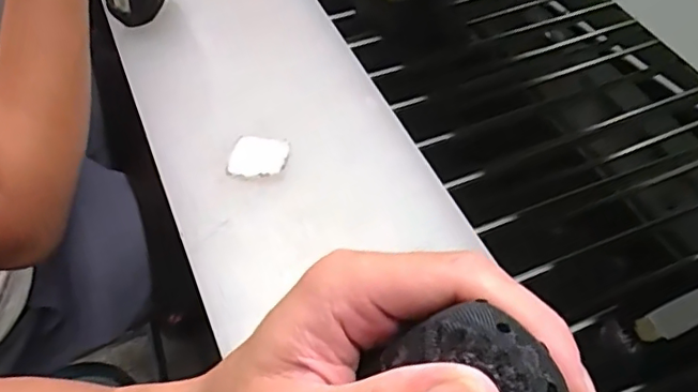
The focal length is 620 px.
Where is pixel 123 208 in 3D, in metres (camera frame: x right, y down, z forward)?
(-0.275, 0.015, 0.753)

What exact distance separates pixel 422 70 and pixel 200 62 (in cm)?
27.2

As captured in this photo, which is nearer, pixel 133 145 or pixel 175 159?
pixel 175 159

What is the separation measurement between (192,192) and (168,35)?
22.6cm

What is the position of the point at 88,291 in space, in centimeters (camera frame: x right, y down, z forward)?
(-31.9, 11.7, 75.5)

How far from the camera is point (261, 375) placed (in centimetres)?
20.9

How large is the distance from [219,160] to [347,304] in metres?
0.412

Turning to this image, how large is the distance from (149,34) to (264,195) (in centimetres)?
27.3

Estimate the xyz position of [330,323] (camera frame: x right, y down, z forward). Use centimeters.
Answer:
(-0.6, 4.2, 20.5)

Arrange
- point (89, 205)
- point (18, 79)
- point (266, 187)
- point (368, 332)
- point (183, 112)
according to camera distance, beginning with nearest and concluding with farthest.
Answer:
1. point (368, 332)
2. point (18, 79)
3. point (266, 187)
4. point (183, 112)
5. point (89, 205)

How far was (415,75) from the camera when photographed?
767mm

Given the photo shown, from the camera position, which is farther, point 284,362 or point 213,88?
point 213,88

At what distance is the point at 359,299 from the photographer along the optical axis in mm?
204

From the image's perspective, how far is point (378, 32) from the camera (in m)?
0.803

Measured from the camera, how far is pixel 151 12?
701 millimetres

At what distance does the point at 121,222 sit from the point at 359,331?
0.613m

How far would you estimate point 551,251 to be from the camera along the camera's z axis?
2.001 feet

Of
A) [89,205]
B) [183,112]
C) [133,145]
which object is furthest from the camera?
[133,145]

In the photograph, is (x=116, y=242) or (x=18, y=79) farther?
(x=116, y=242)

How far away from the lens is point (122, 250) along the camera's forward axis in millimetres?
756

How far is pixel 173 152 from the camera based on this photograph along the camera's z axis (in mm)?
603

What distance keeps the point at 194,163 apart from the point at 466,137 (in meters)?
0.307

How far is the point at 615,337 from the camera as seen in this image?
1.697ft
